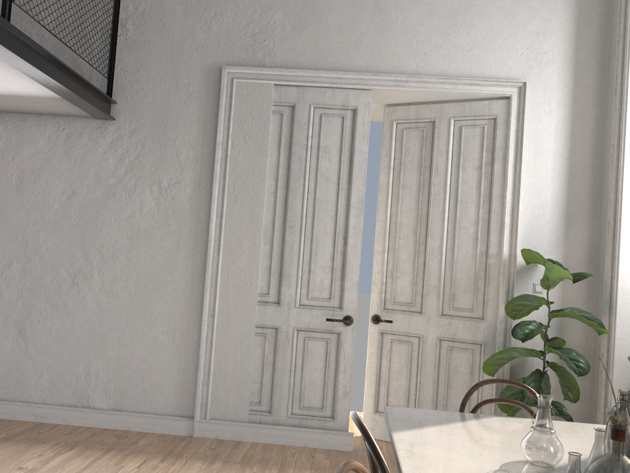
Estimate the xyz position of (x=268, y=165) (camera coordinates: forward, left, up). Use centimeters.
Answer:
(482, 37, 56)

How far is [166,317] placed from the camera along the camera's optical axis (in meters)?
4.75

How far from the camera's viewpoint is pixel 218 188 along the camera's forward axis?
4.78 meters

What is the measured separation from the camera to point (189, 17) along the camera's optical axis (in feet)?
16.0

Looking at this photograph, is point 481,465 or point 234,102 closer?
point 481,465

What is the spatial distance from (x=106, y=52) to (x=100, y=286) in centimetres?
190

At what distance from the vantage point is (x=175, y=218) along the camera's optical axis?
189 inches

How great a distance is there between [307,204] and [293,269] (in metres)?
0.52

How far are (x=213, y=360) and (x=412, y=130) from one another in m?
2.50

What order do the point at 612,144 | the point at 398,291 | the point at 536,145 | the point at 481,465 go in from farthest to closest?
the point at 398,291
the point at 536,145
the point at 612,144
the point at 481,465

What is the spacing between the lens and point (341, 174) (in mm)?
4776

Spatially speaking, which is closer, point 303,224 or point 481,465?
point 481,465

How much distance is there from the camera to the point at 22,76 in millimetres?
3868

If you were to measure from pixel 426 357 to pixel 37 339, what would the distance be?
10.3 feet

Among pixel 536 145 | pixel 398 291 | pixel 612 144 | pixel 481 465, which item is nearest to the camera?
pixel 481 465

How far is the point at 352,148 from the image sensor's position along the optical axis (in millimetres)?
4789

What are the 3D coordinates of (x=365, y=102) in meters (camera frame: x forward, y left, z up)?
(4.79, -0.40, 1.06)

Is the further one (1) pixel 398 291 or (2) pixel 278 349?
(1) pixel 398 291

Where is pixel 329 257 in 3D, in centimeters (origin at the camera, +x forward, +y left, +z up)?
(475, -12, -17)

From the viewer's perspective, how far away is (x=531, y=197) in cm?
465

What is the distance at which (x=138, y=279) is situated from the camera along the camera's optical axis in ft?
15.7

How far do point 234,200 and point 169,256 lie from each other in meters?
0.69

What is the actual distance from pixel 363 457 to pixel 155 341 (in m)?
1.84
